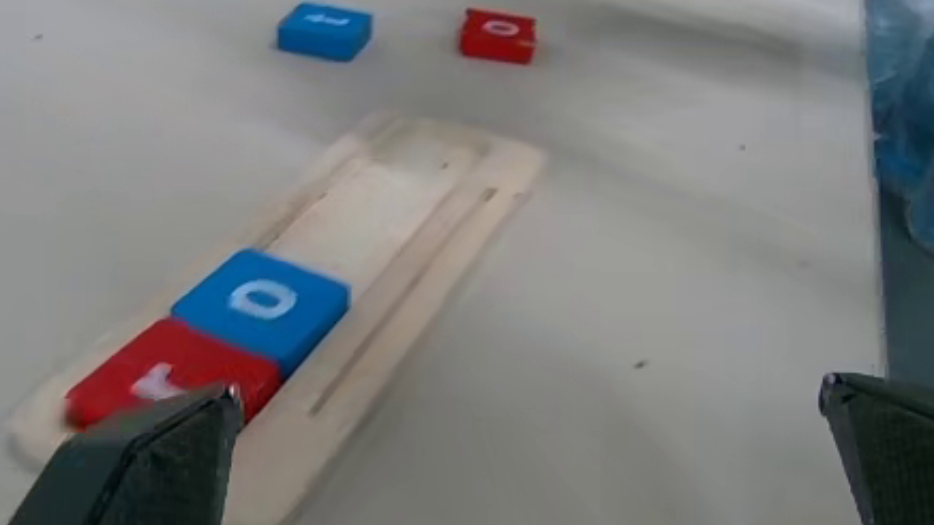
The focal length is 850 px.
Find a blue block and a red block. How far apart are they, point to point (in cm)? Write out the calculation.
Blue block: pixel (322, 31), depth ≈ 31.0 cm
Red block: pixel (495, 39), depth ≈ 32.8 cm
Difference across the image ≈ 6.5 cm
Depth difference = 32.8 - 31.0 = 1.8 cm
Total distance = √(difference across the image² + depth difference²) = √(6.5² + 1.8²) = 6.7 cm
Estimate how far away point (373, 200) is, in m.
0.24
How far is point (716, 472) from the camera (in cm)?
18.1
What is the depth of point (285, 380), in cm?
17.6
